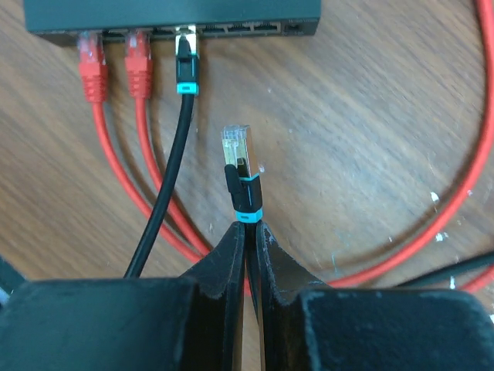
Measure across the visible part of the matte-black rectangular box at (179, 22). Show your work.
True size ≈ 15.6 cm
Opposite edges: (25, 22), (318, 22)
Size in pixels = 318 - 25 = 293 px
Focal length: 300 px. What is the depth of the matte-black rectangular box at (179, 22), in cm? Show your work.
Distance from the camera = focal length · true size / size in pixels = 300 · 15.6 / 293 = 16.0 cm
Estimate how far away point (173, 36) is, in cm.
17.3
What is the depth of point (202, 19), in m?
0.154
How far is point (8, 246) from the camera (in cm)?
20.9
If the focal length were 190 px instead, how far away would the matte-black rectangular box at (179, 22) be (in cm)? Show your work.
Distance from the camera = focal length · true size / size in pixels = 190 · 15.6 / 293 = 10.1 cm
